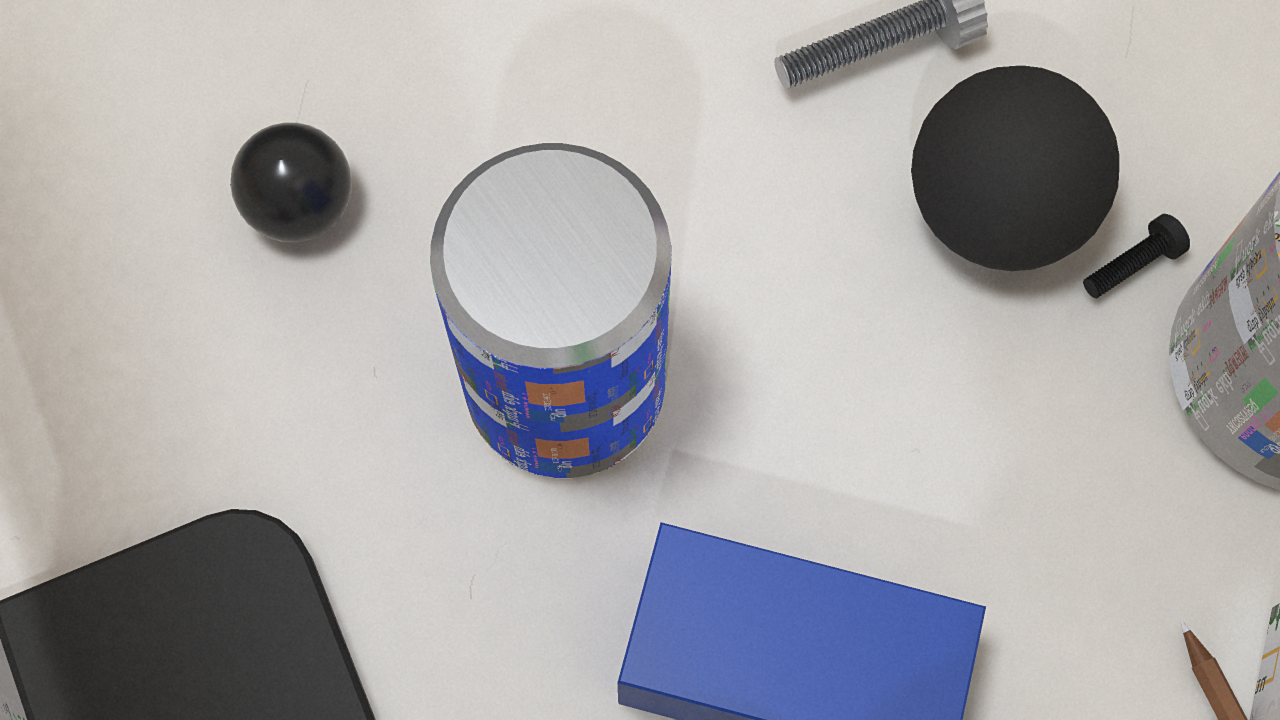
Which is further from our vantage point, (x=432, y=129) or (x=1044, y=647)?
(x=432, y=129)

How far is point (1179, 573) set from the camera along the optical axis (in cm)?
61.4

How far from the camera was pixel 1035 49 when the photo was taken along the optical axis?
2.212ft

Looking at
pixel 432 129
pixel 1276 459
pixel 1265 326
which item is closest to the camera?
pixel 1265 326

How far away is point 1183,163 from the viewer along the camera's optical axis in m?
0.660

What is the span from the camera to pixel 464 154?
661 mm

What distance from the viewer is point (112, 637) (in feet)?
1.957

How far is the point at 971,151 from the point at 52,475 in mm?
314

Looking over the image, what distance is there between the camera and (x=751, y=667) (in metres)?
0.561

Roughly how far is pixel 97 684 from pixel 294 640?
62mm

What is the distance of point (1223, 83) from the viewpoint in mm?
670

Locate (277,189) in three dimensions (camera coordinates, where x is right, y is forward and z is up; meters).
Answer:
(-0.117, 0.616, 0.055)

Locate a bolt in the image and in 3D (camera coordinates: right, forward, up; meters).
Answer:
(1141, 254), at (0.167, 0.638, 0.035)

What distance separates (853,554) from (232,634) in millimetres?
198

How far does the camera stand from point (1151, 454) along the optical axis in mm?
627

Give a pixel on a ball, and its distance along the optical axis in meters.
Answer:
(1015, 168), 0.590 meters

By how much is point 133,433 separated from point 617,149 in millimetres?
189

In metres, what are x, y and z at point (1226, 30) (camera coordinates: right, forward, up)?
(0.208, 0.677, 0.117)
